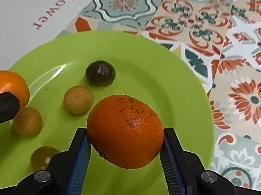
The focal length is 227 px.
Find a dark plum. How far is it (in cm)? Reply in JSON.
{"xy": [99, 73], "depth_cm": 21.4}
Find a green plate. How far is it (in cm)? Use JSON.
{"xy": [180, 77], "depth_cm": 21.1}
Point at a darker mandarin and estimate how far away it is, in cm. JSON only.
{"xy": [125, 131], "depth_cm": 10.1}
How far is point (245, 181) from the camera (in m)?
0.16
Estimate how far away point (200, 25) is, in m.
0.28
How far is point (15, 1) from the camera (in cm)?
35.8
